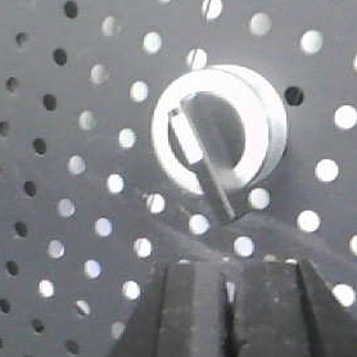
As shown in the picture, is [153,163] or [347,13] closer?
[347,13]

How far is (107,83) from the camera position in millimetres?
222

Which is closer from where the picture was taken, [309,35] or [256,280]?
[256,280]

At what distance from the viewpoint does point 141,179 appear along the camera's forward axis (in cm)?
22.4

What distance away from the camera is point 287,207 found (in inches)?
7.85

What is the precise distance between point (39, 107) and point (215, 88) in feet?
0.27

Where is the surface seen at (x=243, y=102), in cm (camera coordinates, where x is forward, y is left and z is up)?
(18.2, -1.9, 2.2)

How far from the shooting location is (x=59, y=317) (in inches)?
9.96

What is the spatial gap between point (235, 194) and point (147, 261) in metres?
0.06

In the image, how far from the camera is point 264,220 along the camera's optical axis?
20.4 cm

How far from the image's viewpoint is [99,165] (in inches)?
9.09

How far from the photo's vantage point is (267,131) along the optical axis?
0.596 feet

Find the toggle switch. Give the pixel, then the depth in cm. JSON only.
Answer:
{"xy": [215, 140], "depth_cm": 18.5}

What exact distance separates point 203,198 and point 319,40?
65 millimetres

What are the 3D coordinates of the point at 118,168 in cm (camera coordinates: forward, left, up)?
(22.8, 2.1, 0.4)

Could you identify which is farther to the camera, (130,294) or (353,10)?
(130,294)

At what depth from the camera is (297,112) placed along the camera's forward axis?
191 millimetres

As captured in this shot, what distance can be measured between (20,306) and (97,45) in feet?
0.36
